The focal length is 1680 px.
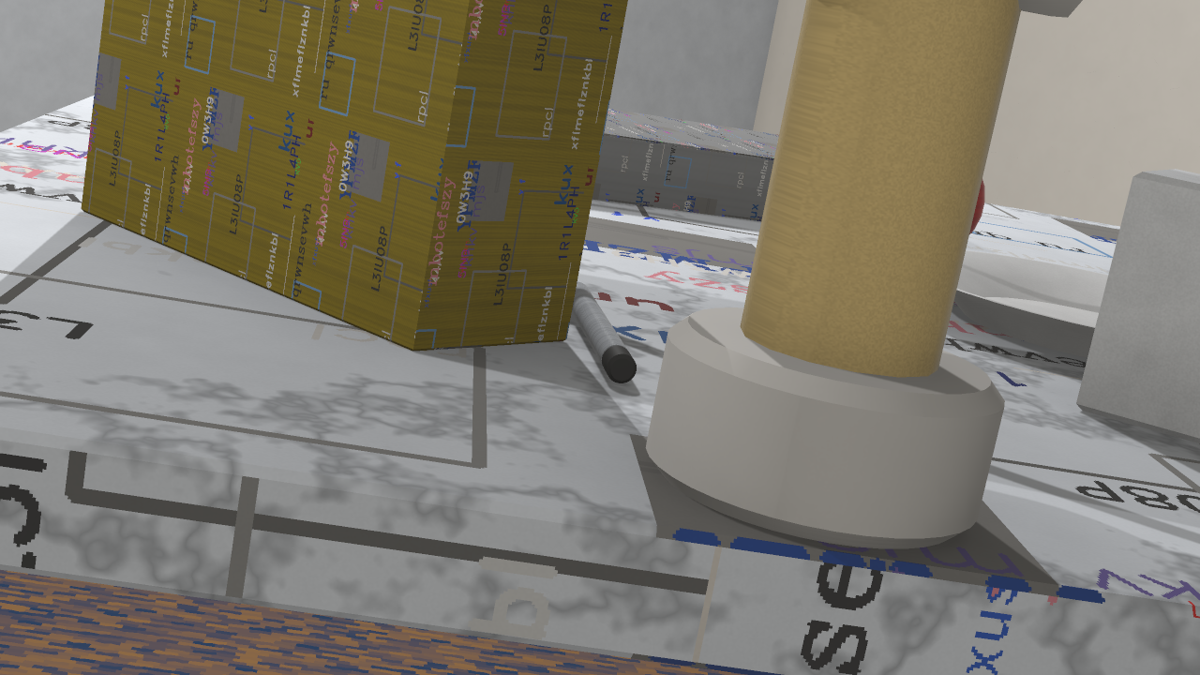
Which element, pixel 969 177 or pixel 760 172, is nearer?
pixel 969 177

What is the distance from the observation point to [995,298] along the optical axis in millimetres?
706

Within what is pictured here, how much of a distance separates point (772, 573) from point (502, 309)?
0.151 m

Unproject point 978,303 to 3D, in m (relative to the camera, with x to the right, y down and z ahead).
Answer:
(0.144, -0.013, 0.639)

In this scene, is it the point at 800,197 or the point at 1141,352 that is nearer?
the point at 800,197

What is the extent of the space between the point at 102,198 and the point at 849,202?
29.0 cm

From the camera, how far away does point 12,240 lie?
49.8cm

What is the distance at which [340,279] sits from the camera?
1.547 ft

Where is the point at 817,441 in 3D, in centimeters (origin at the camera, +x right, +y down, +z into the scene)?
(4.5, 2.2, 34.9)

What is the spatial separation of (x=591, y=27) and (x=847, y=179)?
138mm

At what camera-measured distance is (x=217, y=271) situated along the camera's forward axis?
50.7cm

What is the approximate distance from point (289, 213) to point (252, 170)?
0.070 ft

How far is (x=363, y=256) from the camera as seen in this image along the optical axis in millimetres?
465

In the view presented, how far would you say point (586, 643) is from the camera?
35.1 centimetres

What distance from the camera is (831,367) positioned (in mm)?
361

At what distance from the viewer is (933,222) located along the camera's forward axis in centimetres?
35.7

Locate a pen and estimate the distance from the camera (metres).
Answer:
(603, 337), 0.479 metres

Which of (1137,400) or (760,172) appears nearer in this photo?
(1137,400)
